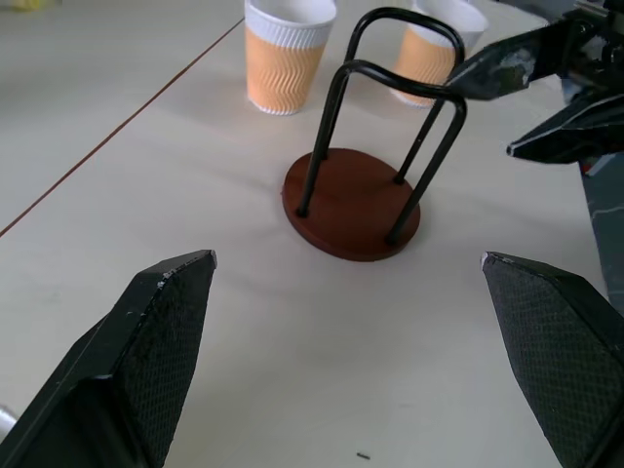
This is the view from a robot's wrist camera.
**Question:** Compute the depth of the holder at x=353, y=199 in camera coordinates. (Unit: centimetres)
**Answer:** 28.2 centimetres

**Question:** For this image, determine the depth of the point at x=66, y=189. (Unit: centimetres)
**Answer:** 24.4 centimetres

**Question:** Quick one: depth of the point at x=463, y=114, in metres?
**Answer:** 0.187 metres

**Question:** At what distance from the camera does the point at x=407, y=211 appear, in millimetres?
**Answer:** 241 millimetres

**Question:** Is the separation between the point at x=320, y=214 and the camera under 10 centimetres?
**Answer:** no

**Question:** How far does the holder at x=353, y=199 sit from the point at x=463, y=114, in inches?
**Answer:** 4.3 inches

